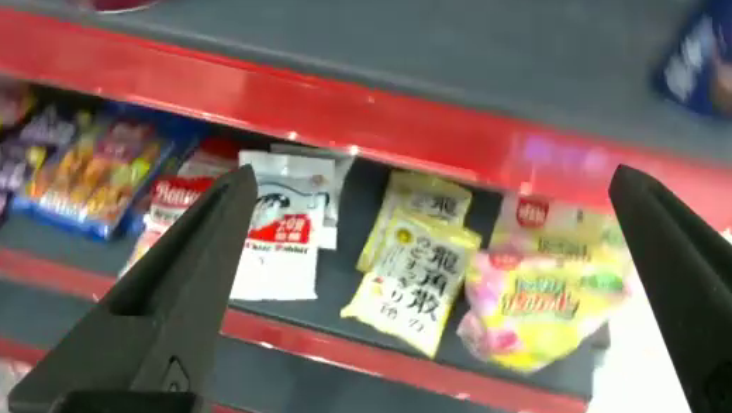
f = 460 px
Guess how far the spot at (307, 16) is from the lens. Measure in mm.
approx. 288 millimetres
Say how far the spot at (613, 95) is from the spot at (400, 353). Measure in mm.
approx. 420 millimetres
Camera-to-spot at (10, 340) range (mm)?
approx. 1004 millimetres
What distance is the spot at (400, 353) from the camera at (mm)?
approx. 580 millimetres
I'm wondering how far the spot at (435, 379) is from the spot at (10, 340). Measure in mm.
approx. 912 millimetres
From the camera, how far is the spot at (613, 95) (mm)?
approx. 253 millimetres
